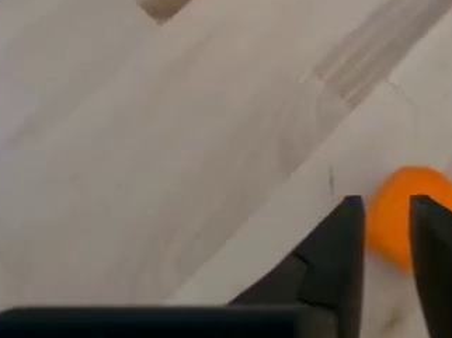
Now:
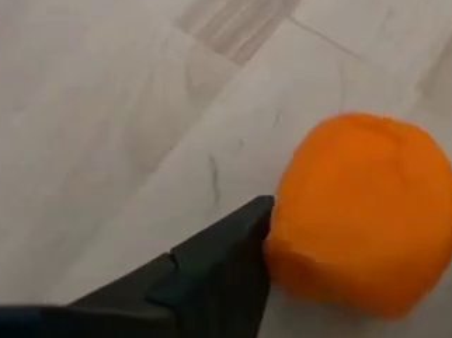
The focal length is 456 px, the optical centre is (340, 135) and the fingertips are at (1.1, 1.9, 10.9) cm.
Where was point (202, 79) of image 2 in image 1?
[327, 113]
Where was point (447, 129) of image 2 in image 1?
out of view
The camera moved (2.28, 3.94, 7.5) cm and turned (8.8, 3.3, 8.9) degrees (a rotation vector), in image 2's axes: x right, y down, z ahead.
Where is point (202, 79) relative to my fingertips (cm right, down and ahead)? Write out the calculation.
In image 1: (327, 113)
Lens distortion: small
Corrected for the turn = (327, 113) rotated by (-8.8, -3.3, -8.9) degrees = (303, 187)
Shift in y = 187 − 79 = 108 px
Pixels from centre = 187 − 135 = 52 px
Depth = (focal length × move down − pixels from centre × move ahead) ÷ shift = (456 × 3.94 − 52 × 7.5) ÷ 108 = (1796.64 − 390) ÷ 108 = 1406.64 ÷ 108 = 13.0 cm
Right of the camera = (x − centre x) × depth ÷ focal length = (202 − 340) × 13.0 ÷ 456 = -3.9 cm
Down from the camera = (y − centre y) × depth ÷ focal length = (79 − 135) × 13.0 ÷ 456 = -1.6 cm
Offset = (right, down, depth) − fingertips = (-3.9, -1.6, 13.0) − (1.1, 1.9, 10.9) = (-5.0, -3.5, 2.1) cm
If I closed now, would that point be between the fingertips? no
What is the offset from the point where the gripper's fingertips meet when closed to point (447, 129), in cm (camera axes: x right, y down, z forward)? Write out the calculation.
In image 1: out of view, so can't triangulate
Estimated depth ≈ 12.4 cm
Right of the camera = (x − centre x) × depth ÷ focal length = (447 − 340) × 12.4 ÷ 456 = 2.9 cm
Down from the camera = (y − centre y) × depth ÷ focal length = (129 − 135) × 12.4 ÷ 456 = -0.2 cm
Offset = (right, down, depth) − fingertips = (2.9, -0.2, 12.4) − (1.1, 1.9, 10.9) = (1.8, -2.1, 1.5) cm
If I closed now, would that point be between the fingertips? no
